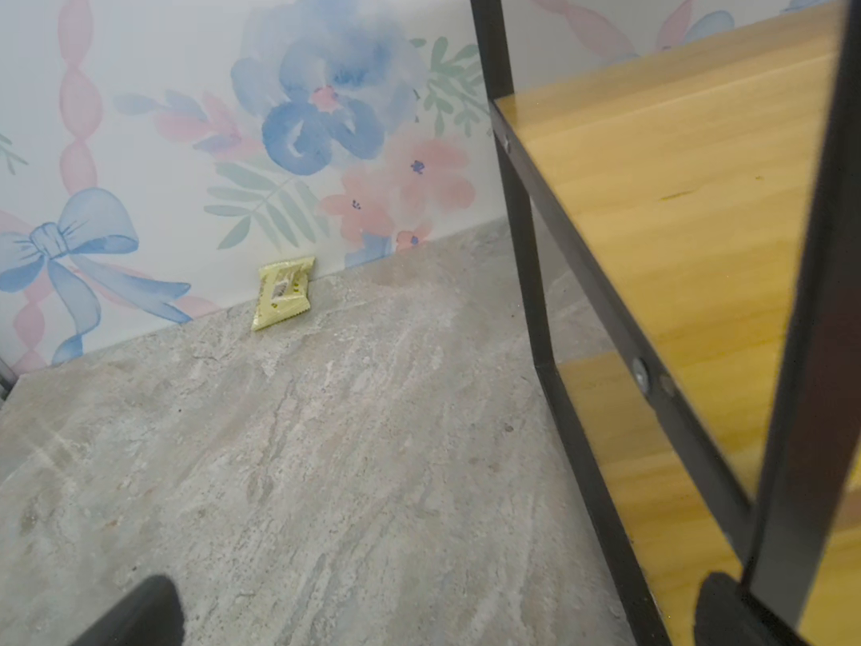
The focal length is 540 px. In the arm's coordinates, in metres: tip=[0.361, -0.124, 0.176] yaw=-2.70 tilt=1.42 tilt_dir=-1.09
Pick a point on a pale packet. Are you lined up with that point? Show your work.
Pale packet: pixel (282, 294)
Going straight down, the gripper lands: below the image
Error right in the image ≈ -0.171 m
Error up in the image ≈ 0.338 m
Image right, in the arm's axes = (cos(yaw), sin(yaw)) = (cos(-2.70), sin(-2.70)) = (-0.904, -0.427)
Image up, in the arm's axes = (-sin(yaw), cos(yaw)) = (0.427, -0.904)
Move = error right · image right + error up · image up = -0.171 · (-0.904, -0.427) + 0.338 · (0.427, -0.904) = (0.299, -0.233) m
New position = tip + move = (0.361, -0.124) + (0.299, -0.233) = (0.660, -0.357) m
Distance to move = √(0.299² + (-0.233)²) = 0.379 m
Lined up (within 0.02 m)? 0.379 ≥ 0.02, so no
